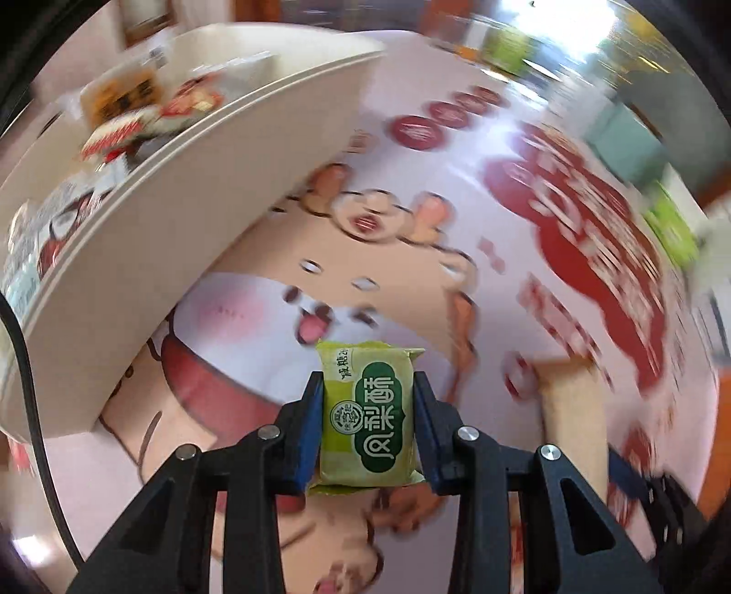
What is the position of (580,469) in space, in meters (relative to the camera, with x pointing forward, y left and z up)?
(0.129, -0.152, -0.113)

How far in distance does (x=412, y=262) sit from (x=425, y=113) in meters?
0.180

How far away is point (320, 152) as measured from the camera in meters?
0.165

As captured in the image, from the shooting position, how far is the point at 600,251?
0.663 feet

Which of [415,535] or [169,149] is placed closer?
[169,149]

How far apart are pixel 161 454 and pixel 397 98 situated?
13.67 inches

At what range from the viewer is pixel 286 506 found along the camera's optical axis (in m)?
0.107

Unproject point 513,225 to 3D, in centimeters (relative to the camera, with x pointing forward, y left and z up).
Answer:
(18.6, -11.4, 6.4)

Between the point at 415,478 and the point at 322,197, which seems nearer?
the point at 415,478

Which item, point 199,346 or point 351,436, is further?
point 199,346

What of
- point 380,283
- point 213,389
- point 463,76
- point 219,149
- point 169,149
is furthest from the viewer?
point 463,76

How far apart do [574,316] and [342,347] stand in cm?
17.7

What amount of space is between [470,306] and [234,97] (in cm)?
23.5

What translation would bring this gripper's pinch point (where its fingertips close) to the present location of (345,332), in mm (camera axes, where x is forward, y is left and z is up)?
(10, 9, 23)

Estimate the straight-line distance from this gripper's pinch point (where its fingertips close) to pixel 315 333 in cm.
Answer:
3.4

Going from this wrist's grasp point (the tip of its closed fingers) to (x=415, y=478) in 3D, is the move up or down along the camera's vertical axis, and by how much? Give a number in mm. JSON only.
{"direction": "down", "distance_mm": 32}

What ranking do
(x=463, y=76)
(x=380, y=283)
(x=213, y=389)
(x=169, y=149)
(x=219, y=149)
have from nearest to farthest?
1. (x=169, y=149)
2. (x=219, y=149)
3. (x=213, y=389)
4. (x=380, y=283)
5. (x=463, y=76)

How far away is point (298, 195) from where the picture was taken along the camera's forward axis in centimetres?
16.6

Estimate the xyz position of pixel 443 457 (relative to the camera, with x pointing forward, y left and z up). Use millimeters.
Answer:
(69, -22, -41)

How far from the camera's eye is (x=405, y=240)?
0.539ft

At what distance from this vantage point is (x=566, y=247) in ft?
0.628

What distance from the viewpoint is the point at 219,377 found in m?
0.123

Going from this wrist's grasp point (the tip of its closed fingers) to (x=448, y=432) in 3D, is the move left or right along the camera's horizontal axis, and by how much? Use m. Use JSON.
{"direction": "right", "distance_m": 0.026}

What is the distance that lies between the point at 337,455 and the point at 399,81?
35.8 centimetres

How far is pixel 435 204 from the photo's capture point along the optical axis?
0.178 meters

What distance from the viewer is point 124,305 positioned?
9.8 centimetres
